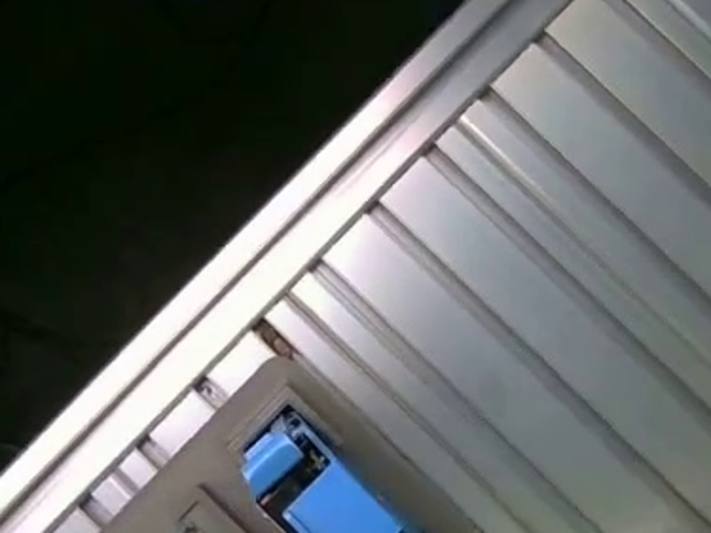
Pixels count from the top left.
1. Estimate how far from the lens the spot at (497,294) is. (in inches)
About 15 inches from the camera.
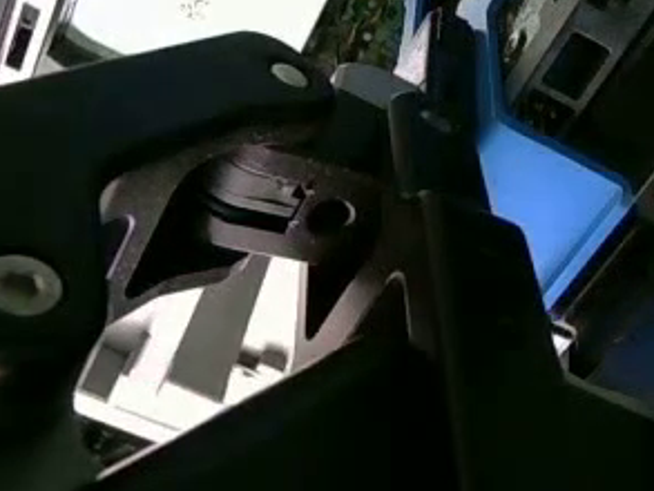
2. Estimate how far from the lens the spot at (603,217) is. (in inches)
About 5 inches from the camera.
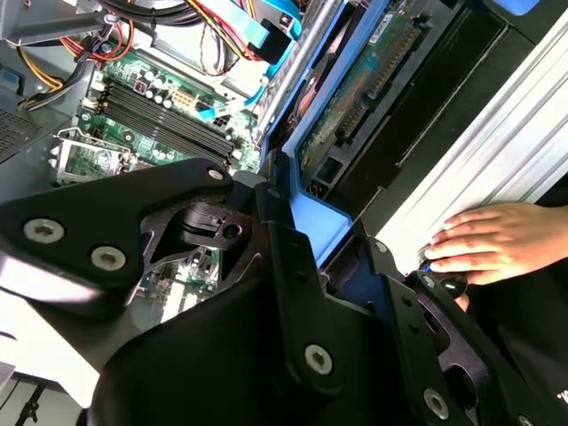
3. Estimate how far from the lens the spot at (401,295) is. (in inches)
About 4 inches from the camera.
